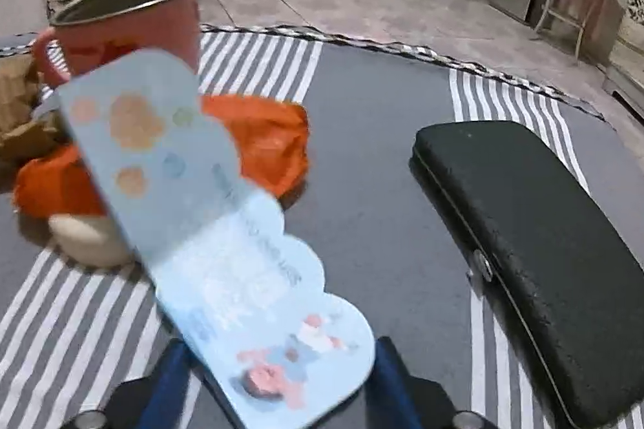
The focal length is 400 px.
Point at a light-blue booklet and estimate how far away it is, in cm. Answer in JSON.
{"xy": [225, 256], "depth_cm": 13.7}
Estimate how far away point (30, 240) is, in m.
0.155
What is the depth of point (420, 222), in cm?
16.1
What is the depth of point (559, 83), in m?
1.337
